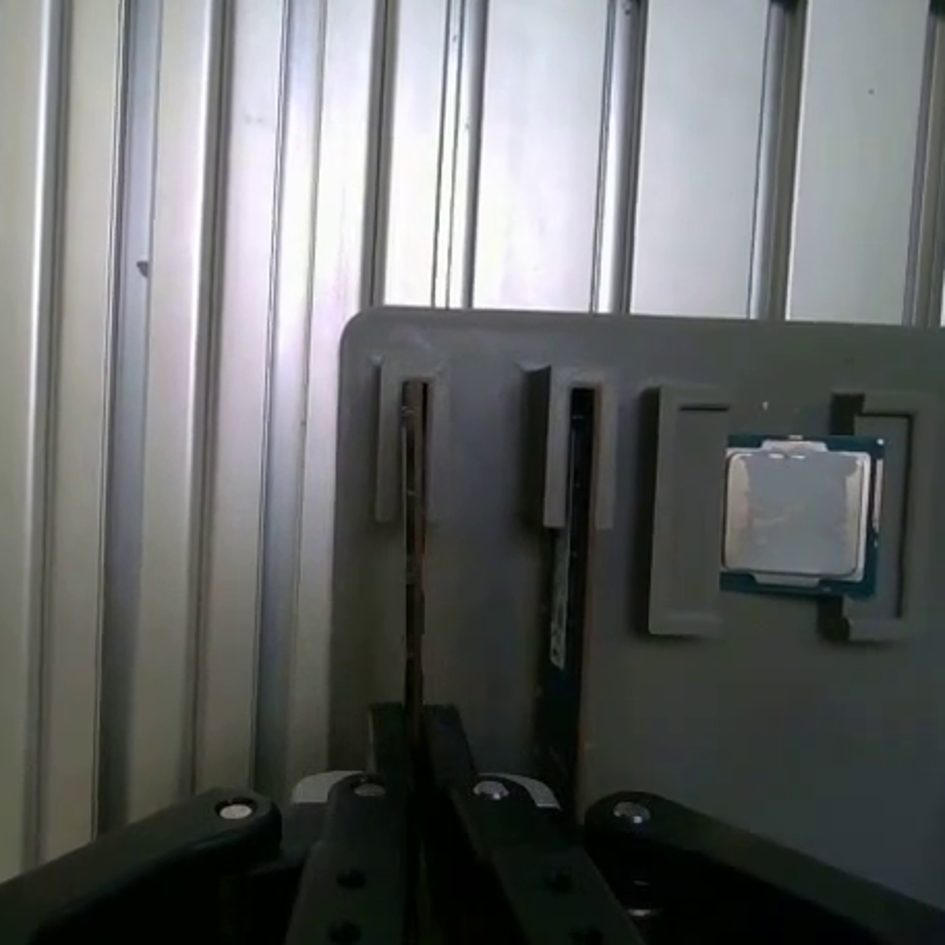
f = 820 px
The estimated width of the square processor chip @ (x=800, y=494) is 3.3cm.
